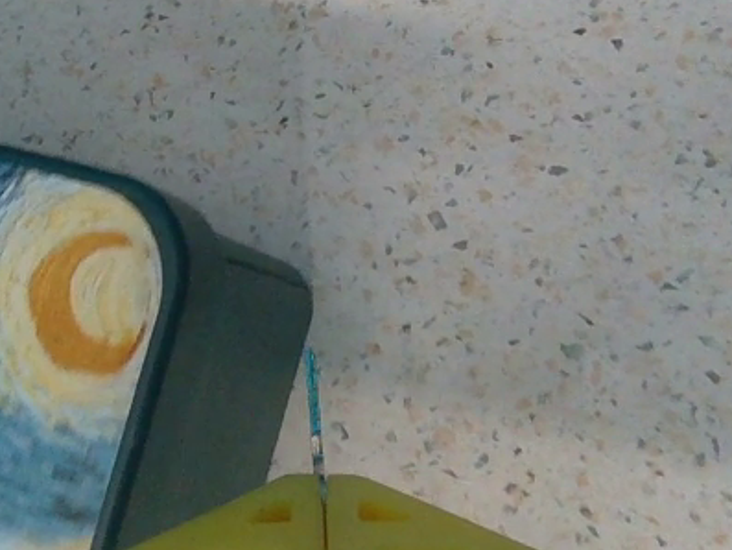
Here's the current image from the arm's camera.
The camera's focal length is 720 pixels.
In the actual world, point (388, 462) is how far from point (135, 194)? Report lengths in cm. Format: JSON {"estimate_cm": 9.0}
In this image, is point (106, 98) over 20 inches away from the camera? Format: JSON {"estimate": false}
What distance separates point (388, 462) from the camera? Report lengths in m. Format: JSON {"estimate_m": 0.161}
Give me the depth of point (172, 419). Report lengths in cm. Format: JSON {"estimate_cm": 9.9}
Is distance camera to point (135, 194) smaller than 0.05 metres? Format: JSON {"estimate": false}
